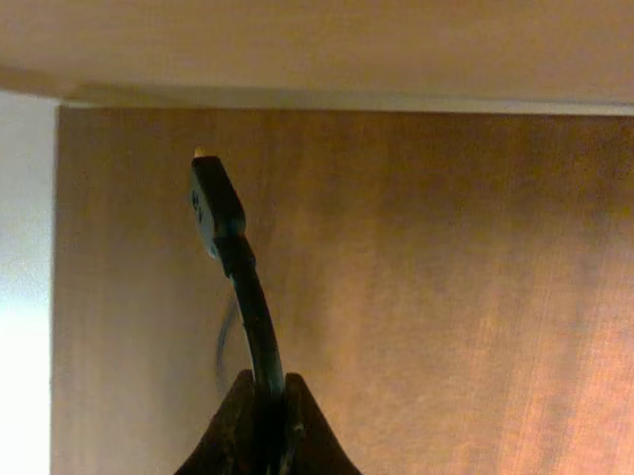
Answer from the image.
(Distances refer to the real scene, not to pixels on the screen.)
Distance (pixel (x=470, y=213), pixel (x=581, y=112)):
8.6 cm
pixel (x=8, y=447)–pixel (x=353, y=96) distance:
73.9 cm
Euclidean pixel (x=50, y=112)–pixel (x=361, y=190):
51.5 cm
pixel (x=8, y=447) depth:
62.7 cm
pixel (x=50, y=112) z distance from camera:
59.4 cm
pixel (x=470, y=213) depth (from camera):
30.6 cm
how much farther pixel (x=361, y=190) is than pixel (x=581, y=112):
7.7 cm
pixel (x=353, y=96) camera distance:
32.3 cm
